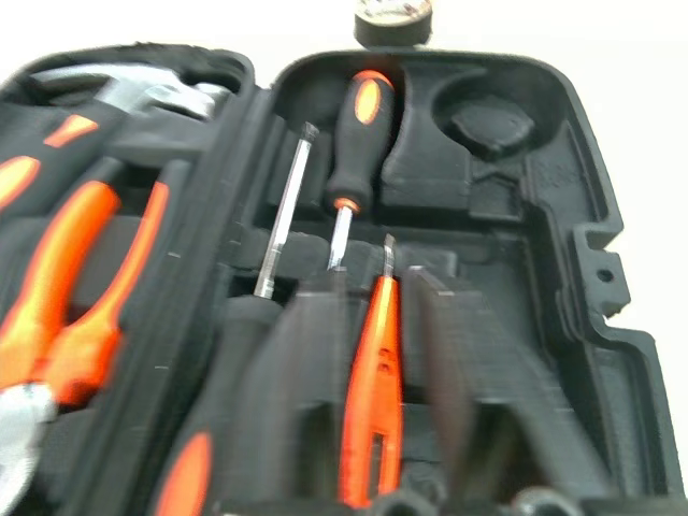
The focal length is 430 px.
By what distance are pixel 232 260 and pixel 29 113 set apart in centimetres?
15.1

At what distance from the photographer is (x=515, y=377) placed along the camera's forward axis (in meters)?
0.063

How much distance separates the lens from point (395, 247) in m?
0.149

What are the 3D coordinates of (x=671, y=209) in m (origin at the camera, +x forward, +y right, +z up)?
(0.177, 0.139, 0.022)

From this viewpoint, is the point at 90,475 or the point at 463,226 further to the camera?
the point at 463,226

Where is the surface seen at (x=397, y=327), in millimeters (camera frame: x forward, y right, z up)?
(136, 17, -21)

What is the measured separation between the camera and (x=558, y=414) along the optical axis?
0.060 metres

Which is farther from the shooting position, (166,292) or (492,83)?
(492,83)

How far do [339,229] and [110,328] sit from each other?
84 mm

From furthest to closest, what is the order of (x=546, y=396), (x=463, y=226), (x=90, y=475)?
(x=463, y=226)
(x=90, y=475)
(x=546, y=396)

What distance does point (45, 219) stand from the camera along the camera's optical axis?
0.164 m

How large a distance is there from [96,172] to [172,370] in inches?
4.11

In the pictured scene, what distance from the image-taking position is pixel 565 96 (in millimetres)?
180

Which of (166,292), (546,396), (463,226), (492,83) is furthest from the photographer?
(492,83)

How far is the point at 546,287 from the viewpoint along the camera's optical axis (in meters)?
0.145

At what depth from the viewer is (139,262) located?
14.8 cm

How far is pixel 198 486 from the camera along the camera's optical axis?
0.339ft

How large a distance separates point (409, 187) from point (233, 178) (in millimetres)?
69

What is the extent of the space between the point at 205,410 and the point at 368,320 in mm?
54

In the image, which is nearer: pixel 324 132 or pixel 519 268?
pixel 519 268

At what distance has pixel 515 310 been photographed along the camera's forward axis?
0.148 meters

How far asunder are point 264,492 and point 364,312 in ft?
0.278

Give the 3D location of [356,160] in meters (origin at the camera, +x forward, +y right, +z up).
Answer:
(0.175, 0.005, 0.042)
